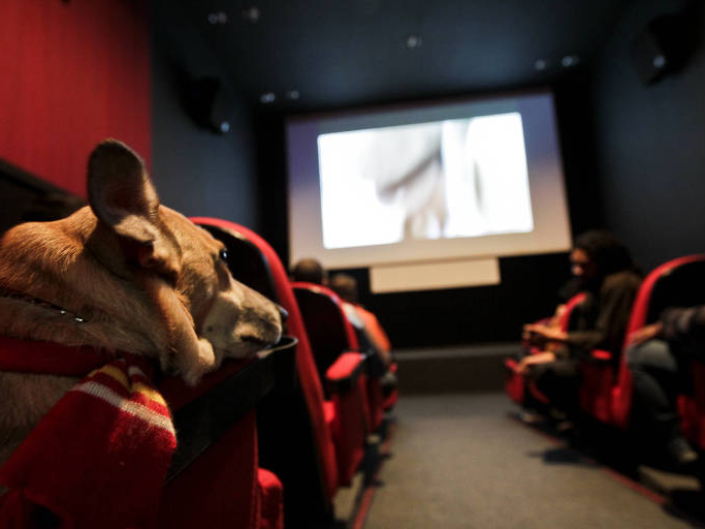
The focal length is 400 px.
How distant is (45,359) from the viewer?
0.49 m

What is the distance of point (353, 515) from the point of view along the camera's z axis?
5.16 ft

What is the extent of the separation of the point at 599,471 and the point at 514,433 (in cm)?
84

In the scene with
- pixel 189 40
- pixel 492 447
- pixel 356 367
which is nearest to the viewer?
pixel 356 367

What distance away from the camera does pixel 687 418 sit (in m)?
1.52

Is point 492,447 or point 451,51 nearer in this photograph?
point 492,447

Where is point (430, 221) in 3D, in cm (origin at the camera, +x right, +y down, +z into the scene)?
(102, -56, 528)

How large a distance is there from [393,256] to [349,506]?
3986 mm

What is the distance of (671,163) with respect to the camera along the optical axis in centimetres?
380

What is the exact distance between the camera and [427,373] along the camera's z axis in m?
4.76

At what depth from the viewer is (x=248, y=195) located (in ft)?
17.5

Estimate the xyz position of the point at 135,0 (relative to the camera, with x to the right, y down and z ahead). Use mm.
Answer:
(-1585, -1927, 2888)

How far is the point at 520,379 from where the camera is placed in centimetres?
325

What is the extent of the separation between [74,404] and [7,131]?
1.84 meters

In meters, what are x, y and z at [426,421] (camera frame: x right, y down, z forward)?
(0.62, 1.31, 3.38)

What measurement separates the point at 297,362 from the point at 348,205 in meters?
4.56

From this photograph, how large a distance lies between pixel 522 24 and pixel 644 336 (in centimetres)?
396

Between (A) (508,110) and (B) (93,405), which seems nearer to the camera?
(B) (93,405)

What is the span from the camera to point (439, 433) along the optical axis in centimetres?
295

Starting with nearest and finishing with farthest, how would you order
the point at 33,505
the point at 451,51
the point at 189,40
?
the point at 33,505 < the point at 189,40 < the point at 451,51

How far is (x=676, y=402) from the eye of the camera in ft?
5.50

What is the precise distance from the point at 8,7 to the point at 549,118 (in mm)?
5596

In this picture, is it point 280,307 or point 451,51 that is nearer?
point 280,307
